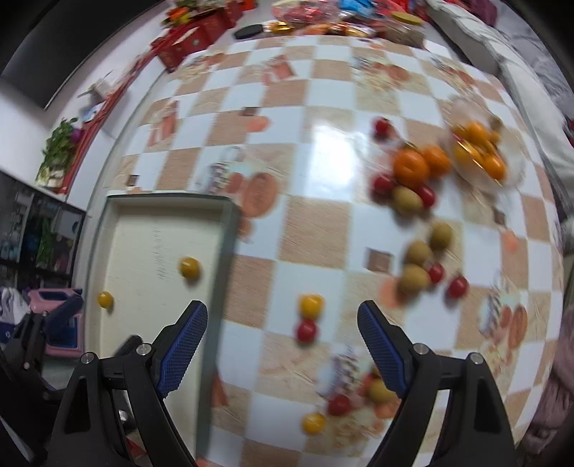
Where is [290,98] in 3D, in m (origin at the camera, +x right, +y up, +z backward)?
(0.011, 0.197, -0.249)

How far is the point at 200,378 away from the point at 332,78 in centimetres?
40.1

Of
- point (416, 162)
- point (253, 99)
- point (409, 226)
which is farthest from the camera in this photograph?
point (253, 99)

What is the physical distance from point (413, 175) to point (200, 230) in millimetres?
218

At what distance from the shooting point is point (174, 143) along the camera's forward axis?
0.272m

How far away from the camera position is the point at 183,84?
0.310 meters

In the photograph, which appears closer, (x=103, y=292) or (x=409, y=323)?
(x=409, y=323)

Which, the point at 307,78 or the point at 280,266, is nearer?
the point at 280,266

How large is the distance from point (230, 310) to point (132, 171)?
0.879 ft

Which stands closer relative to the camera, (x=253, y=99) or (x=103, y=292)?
(x=103, y=292)

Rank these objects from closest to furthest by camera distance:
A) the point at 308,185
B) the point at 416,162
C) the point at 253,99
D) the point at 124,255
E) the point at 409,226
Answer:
the point at 416,162 < the point at 409,226 < the point at 308,185 < the point at 124,255 < the point at 253,99

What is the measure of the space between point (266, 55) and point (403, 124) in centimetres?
27.5

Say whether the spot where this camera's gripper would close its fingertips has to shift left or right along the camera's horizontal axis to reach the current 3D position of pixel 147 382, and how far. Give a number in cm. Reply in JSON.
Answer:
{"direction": "left", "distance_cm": 4.6}

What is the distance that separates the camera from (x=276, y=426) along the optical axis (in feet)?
0.541

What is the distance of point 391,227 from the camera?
18.9 centimetres

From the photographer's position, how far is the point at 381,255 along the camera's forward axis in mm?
185

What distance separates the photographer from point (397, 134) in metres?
0.209

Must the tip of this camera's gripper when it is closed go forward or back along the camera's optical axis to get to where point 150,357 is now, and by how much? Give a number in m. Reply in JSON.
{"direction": "back", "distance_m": 0.064}

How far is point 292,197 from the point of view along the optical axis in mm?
214

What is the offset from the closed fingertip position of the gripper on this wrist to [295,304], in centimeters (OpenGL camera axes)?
(1.1, -1.6, -6.2)

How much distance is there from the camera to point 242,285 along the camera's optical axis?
0.205 m

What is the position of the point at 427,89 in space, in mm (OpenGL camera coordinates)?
(219, 234, -214)

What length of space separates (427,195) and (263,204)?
162 millimetres

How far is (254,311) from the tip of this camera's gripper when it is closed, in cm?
7.7

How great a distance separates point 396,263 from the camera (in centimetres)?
18.1

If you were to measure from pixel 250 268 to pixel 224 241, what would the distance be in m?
0.037

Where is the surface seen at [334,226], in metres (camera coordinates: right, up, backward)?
(0.049, 0.018, -0.200)
